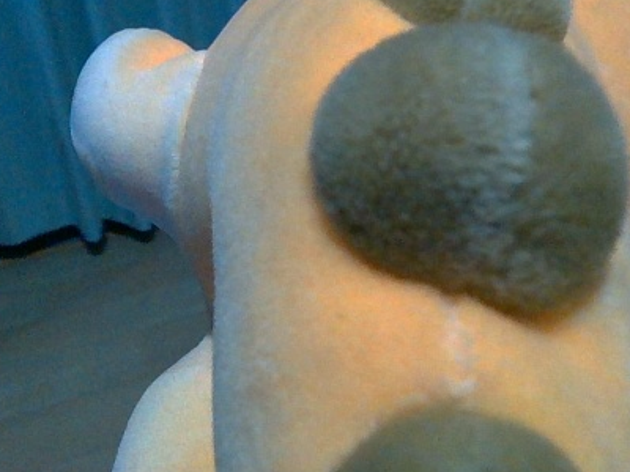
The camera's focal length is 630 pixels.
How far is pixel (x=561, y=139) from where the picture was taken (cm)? Approx. 7.9 centimetres
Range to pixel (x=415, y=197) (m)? Approx. 0.074 metres
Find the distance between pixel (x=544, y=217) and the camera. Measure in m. Approx. 0.077 metres
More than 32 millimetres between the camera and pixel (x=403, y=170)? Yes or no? Yes
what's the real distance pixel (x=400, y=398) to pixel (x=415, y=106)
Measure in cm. Approx. 3.8 centimetres
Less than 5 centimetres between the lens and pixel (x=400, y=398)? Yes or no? No
